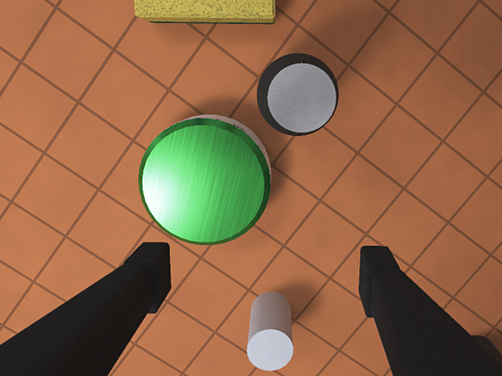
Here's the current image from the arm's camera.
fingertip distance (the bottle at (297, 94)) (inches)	2.9
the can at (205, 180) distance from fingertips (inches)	4.9
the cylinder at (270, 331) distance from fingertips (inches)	5.6
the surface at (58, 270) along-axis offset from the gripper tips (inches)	5.7
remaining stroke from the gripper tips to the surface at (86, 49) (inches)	5.7
